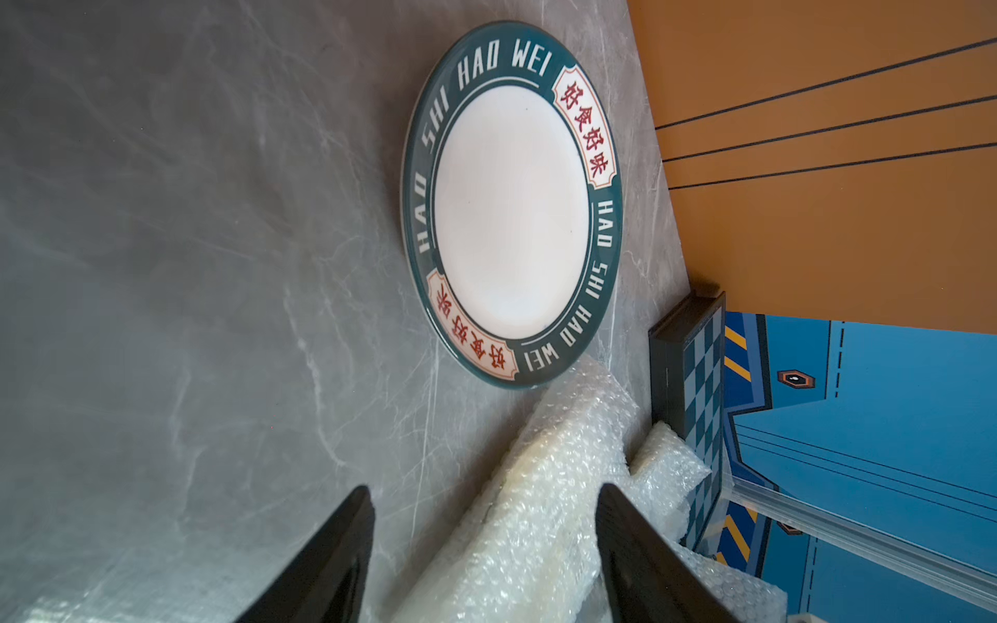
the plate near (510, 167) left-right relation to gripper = right
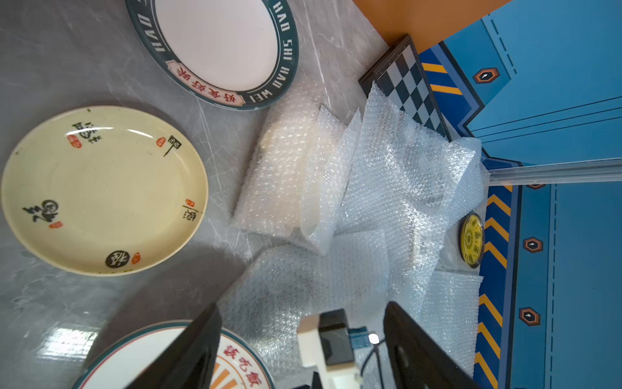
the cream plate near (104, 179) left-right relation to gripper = left
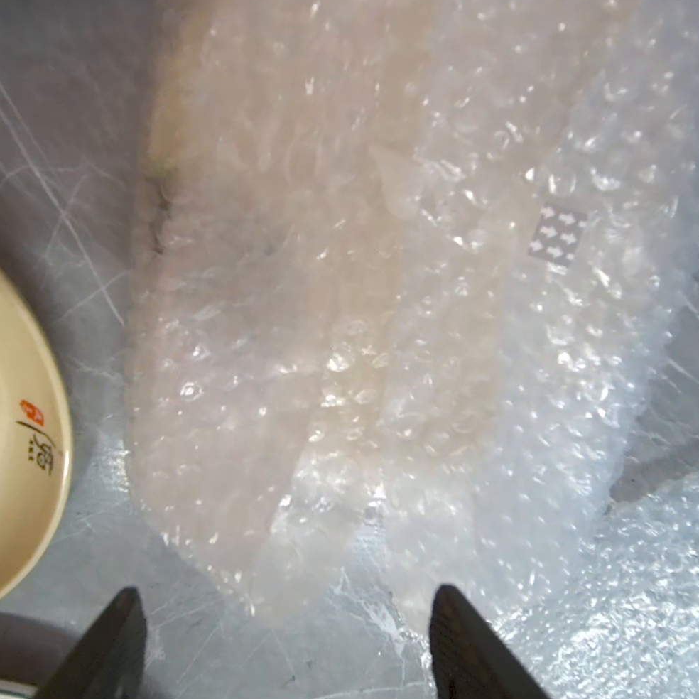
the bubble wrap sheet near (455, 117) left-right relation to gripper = right
